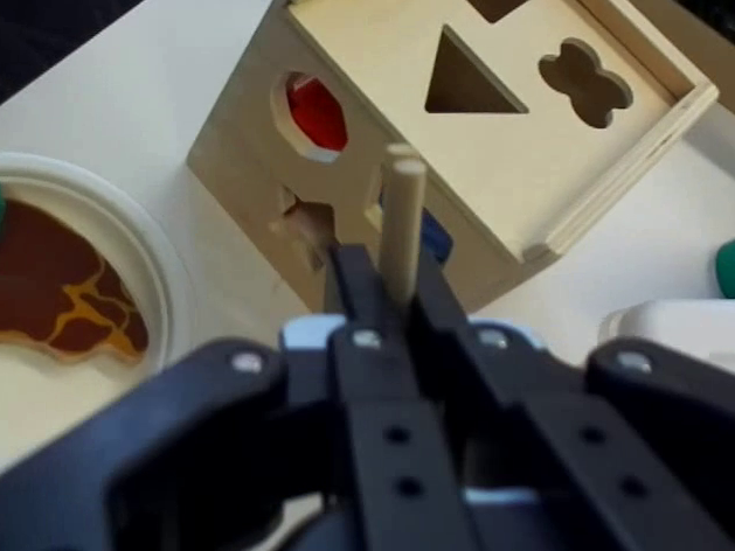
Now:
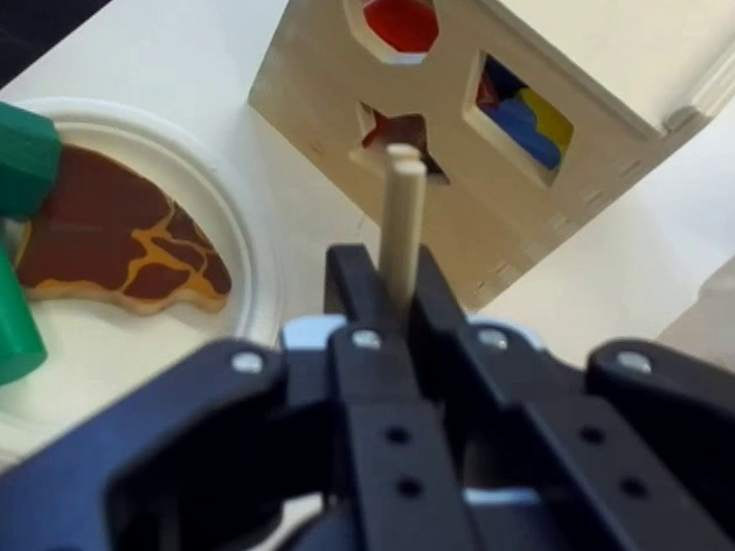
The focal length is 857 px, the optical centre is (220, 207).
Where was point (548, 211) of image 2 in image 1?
hidden
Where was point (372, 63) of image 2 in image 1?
[292, 154]
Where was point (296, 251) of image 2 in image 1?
[213, 311]
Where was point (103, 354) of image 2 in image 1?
[27, 399]
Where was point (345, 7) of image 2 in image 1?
[271, 103]
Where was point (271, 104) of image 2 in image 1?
[206, 170]
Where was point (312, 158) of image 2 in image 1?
[238, 221]
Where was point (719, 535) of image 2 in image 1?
on the gripper
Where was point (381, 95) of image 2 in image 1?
[299, 181]
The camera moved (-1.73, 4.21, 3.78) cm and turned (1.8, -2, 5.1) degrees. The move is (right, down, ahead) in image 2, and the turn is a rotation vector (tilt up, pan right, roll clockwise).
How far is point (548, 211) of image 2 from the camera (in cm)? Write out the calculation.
Match in image 1: hidden, so can't triangulate
Estimated depth: about 31.4 cm
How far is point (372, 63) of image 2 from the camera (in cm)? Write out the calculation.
Match in image 1: (292, 154)
Lens distortion: small
With the camera's turn undone = (292, 154) rotated by (-1.8, 2, -5.1) degrees = (318, 173)
Parallax in y = 173 - 63 = 110 px
Pixels from centre = 173 - 207 = -34 px
Depth = (focal length * move down - pixels from centre * move ahead) / parallax = (857 * 4.21 - (-34) * 3.78) / 110 = (3607.97 - (-128.52)) / 110 = 3736.49 / 110 = 34.0 cm
